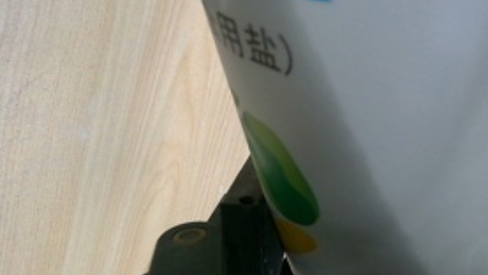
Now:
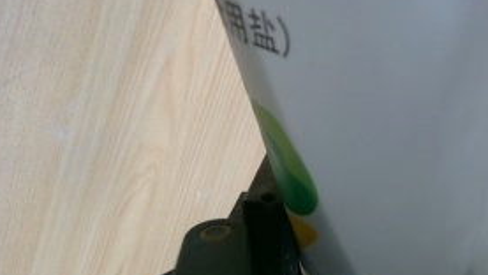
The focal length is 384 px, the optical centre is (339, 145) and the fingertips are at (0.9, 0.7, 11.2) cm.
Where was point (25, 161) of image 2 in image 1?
[51, 162]
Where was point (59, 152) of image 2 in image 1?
[82, 152]
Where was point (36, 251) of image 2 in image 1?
[66, 249]
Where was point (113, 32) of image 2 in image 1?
[129, 29]
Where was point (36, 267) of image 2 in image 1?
[67, 265]
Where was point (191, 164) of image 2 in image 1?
[212, 160]
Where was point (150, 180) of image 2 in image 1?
[173, 177]
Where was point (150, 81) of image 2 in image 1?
[168, 78]
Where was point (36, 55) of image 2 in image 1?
[55, 55]
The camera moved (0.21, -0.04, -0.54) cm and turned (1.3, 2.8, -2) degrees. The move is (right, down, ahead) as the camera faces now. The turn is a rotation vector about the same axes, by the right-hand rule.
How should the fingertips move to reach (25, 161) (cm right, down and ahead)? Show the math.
Match in image 1: (51, 162)
Lens distortion: small
Corrected for the turn = (51, 162) rotated by (-1.3, -2.8, 2) degrees = (20, 161)
Shift in x = 20 - 25 = -5 px, too small to triangulate
Depth ≈ 17.2 cm
Right of the camera = (x - centre x) * depth / focal length = (25 - 339) * 17.2 / 384 = -14.1 cm
Down from the camera = (y - centre y) * depth / focal length = (161 - 145) * 17.2 / 384 = 0.7 cm
Offset = (right, down, depth) - fingertips = (-14.1, 0.7, 17.2) - (0.9, 0.7, 11.2) = (-15.0, 0.0, 6.0) cm
Between the fingers? no
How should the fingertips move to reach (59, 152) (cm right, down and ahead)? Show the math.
Match in image 1: (82, 152)
Lens distortion: small
Corrected for the turn = (82, 152) rotated by (-1.3, -2.8, 2) degrees = (54, 151)
Shift in x = 54 - 59 = -5 px, too small to triangulate
Depth ≈ 18.6 cm
Right of the camera = (x - centre x) * depth / focal length = (59 - 339) * 18.6 / 384 = -13.6 cm
Down from the camera = (y - centre y) * depth / focal length = (152 - 145) * 18.6 / 384 = 0.3 cm
Offset = (right, down, depth) - fingertips = (-13.6, 0.3, 18.6) - (0.9, 0.7, 11.2) = (-14.5, -0.4, 7.4) cm
Between the fingers? no
